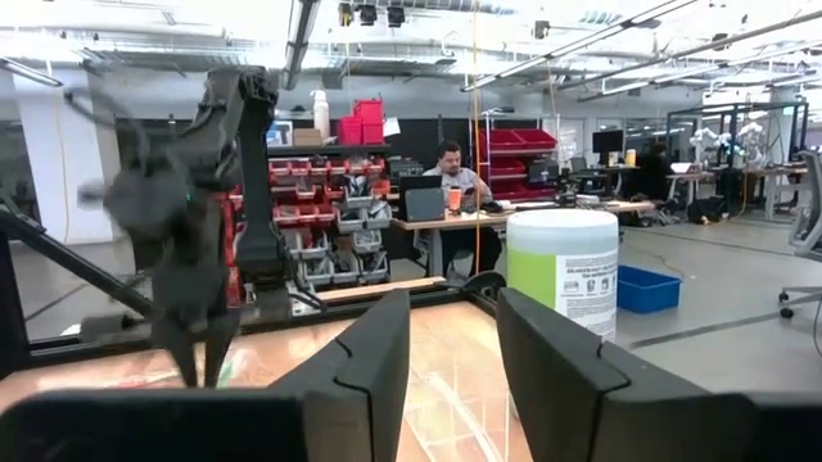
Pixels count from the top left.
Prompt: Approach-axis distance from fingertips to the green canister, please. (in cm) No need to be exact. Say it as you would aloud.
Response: twenty-four centimetres

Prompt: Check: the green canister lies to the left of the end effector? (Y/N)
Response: N

